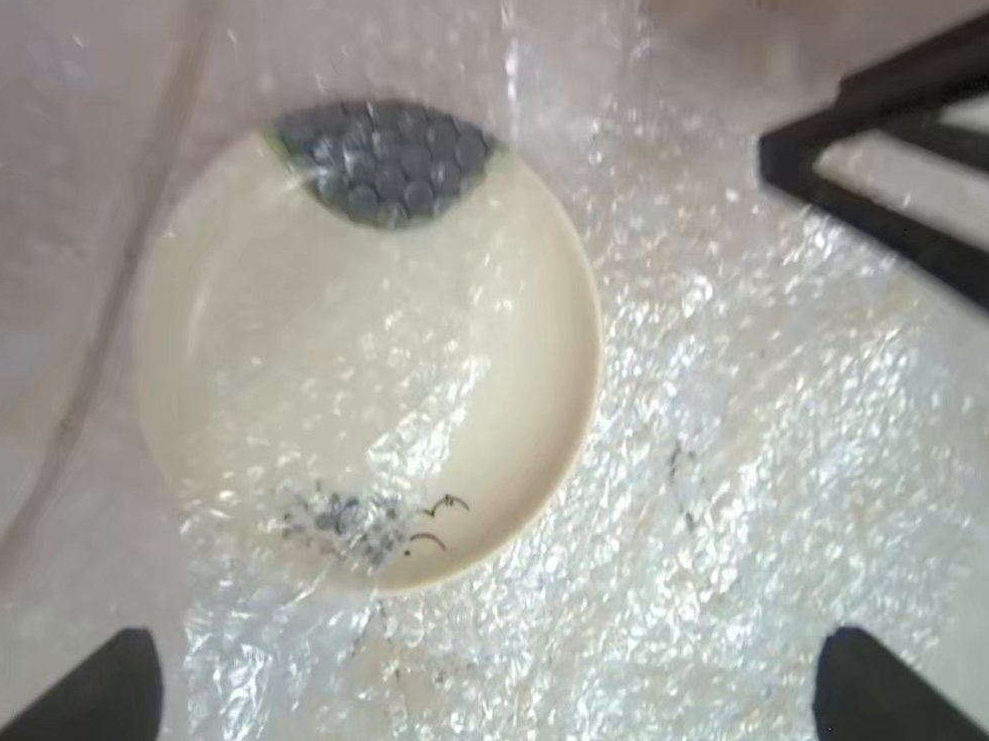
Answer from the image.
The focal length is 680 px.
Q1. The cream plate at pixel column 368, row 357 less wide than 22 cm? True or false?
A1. True

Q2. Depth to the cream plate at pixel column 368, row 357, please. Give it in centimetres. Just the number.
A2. 23.7

